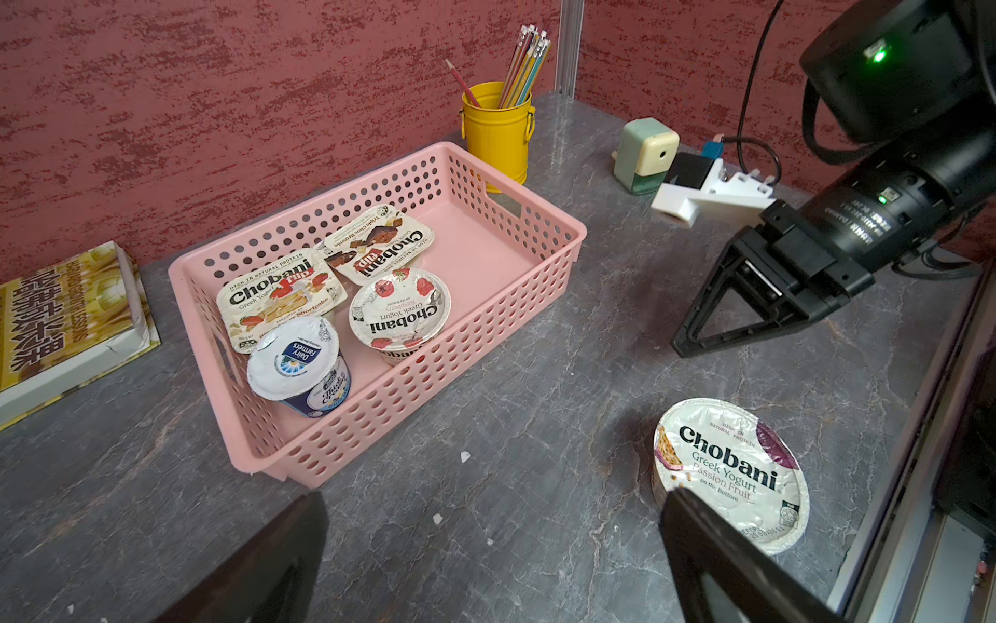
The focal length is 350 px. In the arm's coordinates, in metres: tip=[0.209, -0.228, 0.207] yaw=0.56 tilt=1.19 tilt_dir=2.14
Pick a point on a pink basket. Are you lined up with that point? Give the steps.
Pink basket: at (410, 404)
Spot straight below the gripper: (501, 586)
Gap right in the image: about -0.079 m
Gap up in the image: about 0.120 m
Image right, in the arm's axes = (cos(yaw), sin(yaw)) = (cos(0.56), sin(0.56)) = (0.847, 0.531)
Image up, in the arm's axes = (-sin(yaw), cos(yaw)) = (-0.531, 0.847)
Move = gap right * image right + gap up * image up = -0.079 * (0.847, 0.531) + 0.120 * (-0.531, 0.847) = (-0.131, 0.060) m
Target = tip + move = (0.209, -0.228) + (-0.131, 0.060) = (0.078, -0.168) m
Length of the move = sqrt((-0.131)^2 + 0.060^2) = 0.144 m
Lined up (within 0.02 m)? 0.144 >= 0.02, so no
